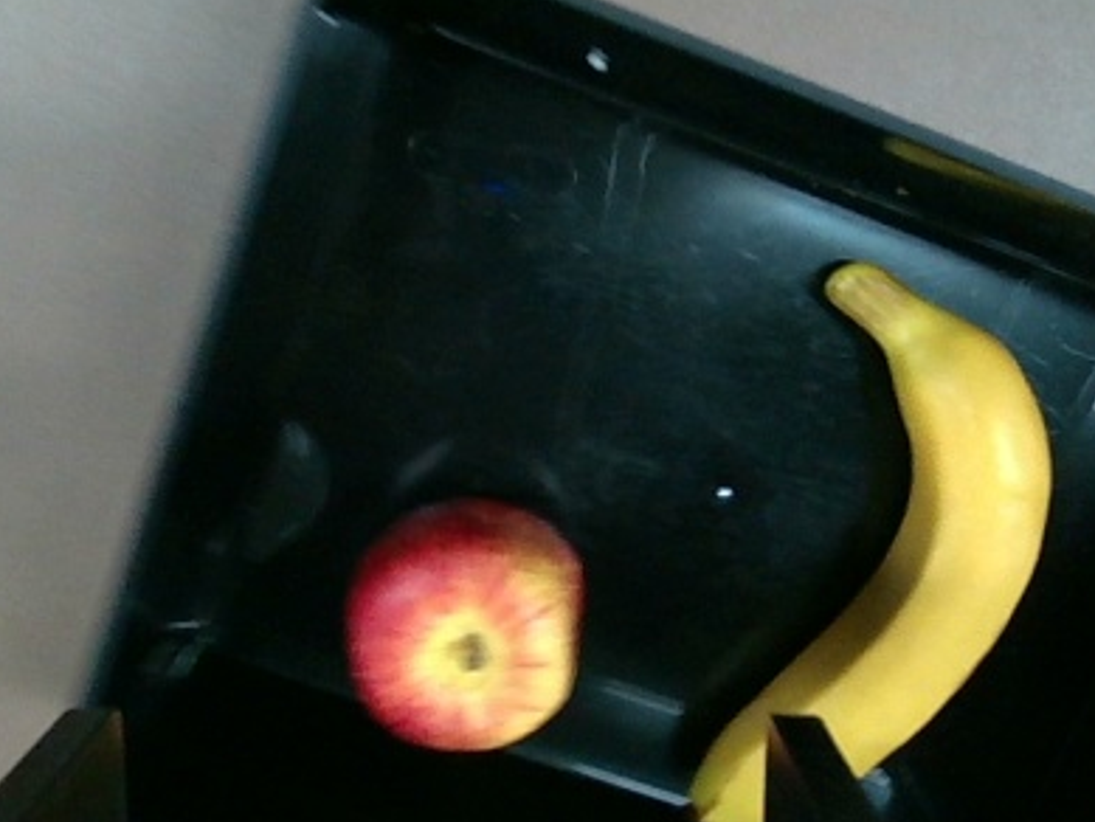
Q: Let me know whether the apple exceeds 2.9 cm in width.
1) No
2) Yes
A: 2
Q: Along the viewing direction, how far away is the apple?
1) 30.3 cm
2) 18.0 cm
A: 1
